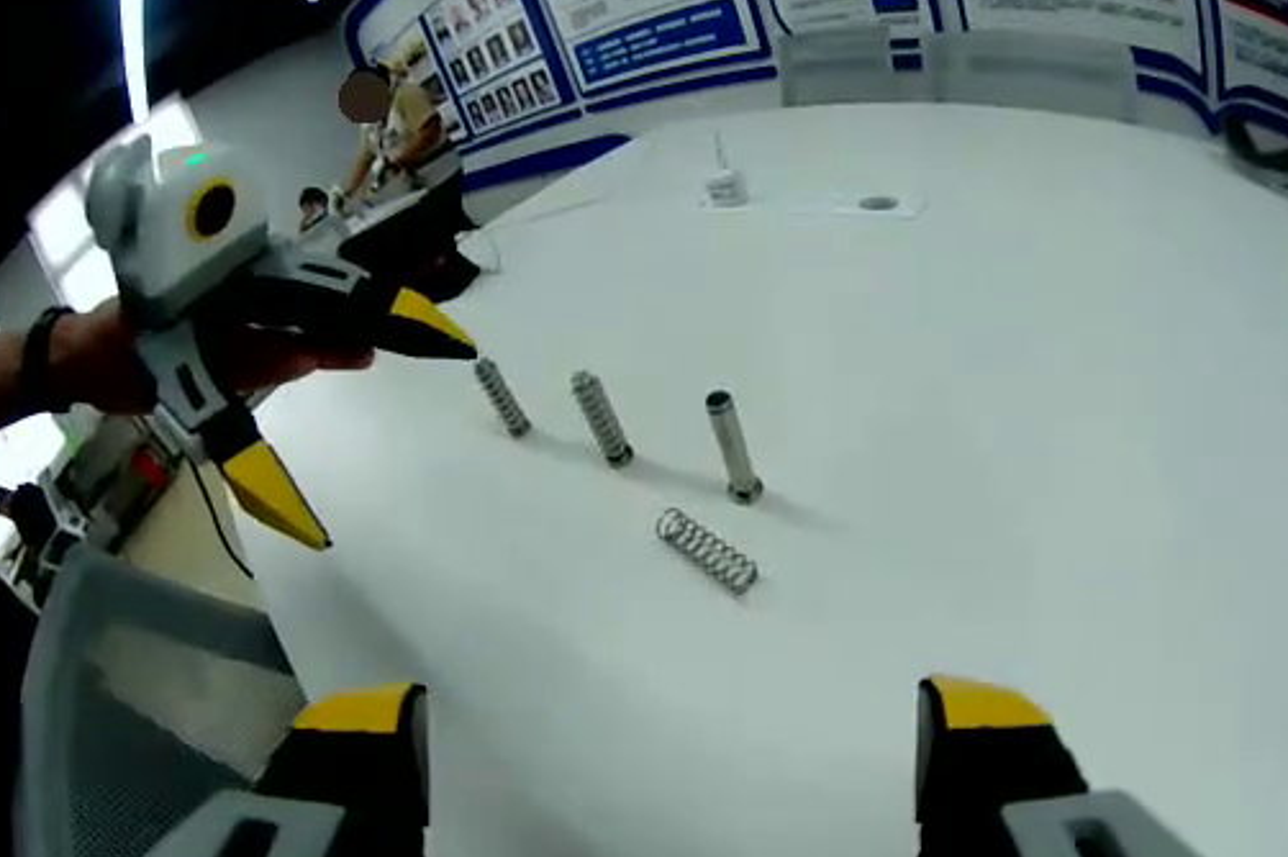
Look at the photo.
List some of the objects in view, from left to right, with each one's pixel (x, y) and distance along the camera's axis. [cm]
- metal spring: [488, 375], 31.5 cm
- metal spring: [596, 406], 27.1 cm
- metal spring: [696, 542], 23.3 cm
- metal cylindrical pin: [745, 486], 24.8 cm
- gray mesh chair: [837, 65], 155.2 cm
- gray mesh chair: [989, 67], 68.9 cm

